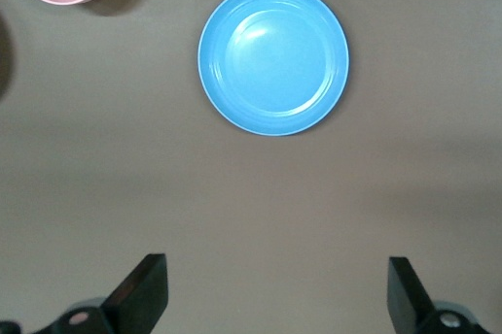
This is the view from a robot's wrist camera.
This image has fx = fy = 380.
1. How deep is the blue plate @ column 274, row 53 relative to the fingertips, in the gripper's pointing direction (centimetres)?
36.4
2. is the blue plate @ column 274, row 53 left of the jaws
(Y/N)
Y.
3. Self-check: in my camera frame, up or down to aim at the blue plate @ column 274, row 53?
up
